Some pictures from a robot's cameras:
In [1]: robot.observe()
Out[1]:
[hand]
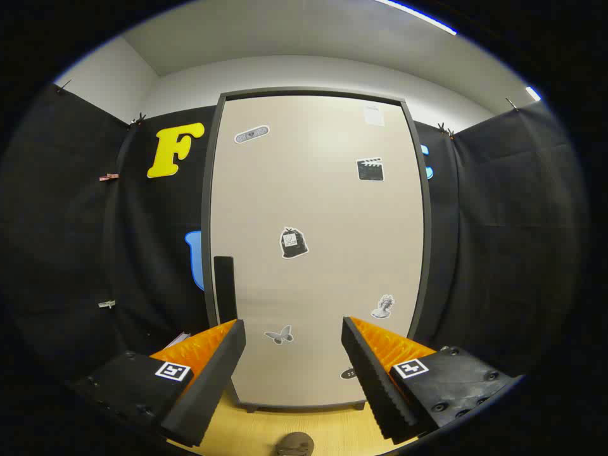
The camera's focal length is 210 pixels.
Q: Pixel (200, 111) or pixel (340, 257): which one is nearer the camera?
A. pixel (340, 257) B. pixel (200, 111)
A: A
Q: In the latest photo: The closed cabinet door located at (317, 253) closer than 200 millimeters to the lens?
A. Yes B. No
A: B
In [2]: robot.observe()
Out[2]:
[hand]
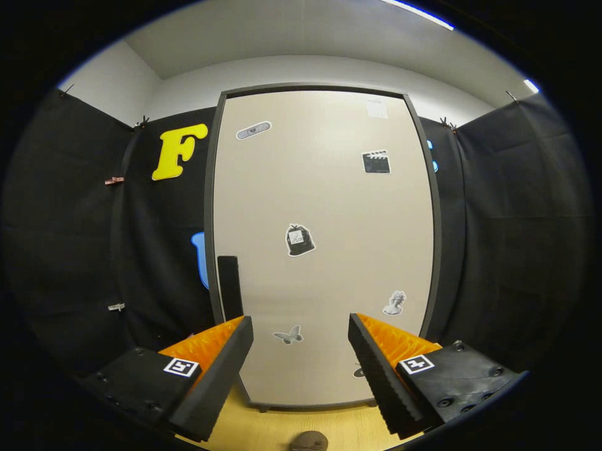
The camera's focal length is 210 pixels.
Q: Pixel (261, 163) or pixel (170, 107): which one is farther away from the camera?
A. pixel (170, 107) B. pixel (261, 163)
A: A
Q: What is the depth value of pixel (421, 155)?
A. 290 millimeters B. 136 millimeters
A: A
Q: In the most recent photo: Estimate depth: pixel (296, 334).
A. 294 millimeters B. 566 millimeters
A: A
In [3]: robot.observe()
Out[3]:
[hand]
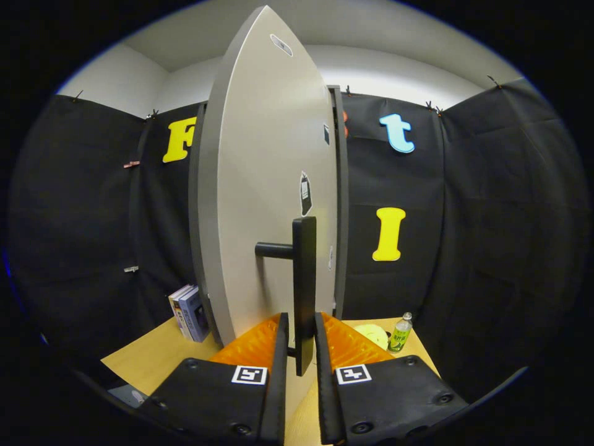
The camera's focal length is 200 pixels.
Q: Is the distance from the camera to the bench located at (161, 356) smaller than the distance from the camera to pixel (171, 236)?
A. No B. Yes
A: B
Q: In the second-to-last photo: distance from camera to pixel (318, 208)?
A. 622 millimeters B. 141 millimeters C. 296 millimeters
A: C
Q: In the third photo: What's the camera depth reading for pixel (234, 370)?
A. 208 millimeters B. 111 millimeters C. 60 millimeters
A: C
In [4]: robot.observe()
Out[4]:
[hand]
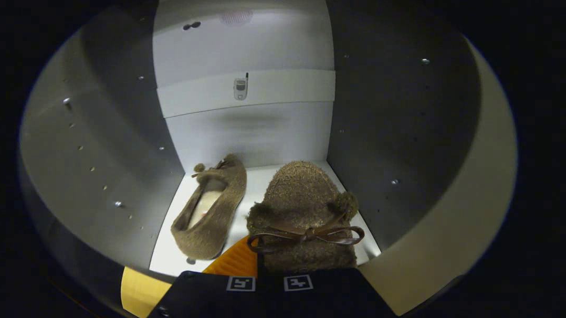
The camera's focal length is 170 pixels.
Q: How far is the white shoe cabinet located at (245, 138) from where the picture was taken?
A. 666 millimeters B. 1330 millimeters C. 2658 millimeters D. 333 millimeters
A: D
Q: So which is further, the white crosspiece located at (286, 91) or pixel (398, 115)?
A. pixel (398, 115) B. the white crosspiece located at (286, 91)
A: B
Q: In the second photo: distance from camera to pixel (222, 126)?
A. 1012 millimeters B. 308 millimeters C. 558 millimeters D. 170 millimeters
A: B
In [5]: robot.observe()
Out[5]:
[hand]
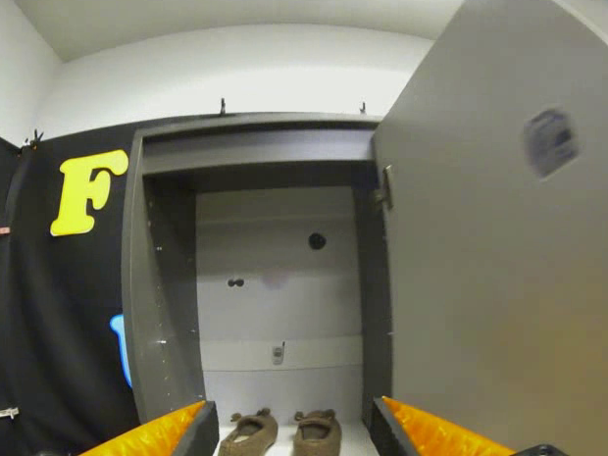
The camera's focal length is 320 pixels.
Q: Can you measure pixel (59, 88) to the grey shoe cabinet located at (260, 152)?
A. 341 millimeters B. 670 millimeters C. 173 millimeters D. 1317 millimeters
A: D
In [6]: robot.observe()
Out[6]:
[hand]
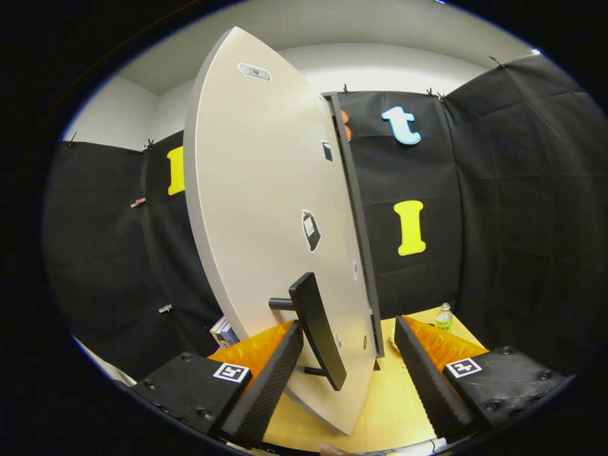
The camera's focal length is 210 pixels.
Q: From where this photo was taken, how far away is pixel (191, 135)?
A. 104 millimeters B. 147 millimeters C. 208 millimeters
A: A
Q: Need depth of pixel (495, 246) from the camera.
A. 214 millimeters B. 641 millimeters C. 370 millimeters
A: B
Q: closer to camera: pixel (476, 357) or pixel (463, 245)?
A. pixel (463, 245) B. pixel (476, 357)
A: B
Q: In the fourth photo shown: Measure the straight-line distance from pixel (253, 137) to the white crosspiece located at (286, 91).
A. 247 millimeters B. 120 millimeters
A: B
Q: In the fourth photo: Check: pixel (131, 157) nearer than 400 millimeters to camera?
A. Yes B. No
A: A
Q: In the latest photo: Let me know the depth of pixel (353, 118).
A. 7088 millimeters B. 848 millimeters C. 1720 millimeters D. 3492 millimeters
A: B
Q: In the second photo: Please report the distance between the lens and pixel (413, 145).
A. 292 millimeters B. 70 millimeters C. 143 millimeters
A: A
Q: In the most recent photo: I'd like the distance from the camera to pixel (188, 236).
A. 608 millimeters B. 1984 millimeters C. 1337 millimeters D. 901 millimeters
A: D
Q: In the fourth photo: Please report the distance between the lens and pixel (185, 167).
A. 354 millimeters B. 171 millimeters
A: A
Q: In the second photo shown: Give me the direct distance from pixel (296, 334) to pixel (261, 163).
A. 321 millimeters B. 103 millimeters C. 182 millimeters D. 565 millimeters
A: A
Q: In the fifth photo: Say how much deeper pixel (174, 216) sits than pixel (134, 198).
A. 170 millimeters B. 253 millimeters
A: A
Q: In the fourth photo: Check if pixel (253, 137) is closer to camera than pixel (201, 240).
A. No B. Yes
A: A
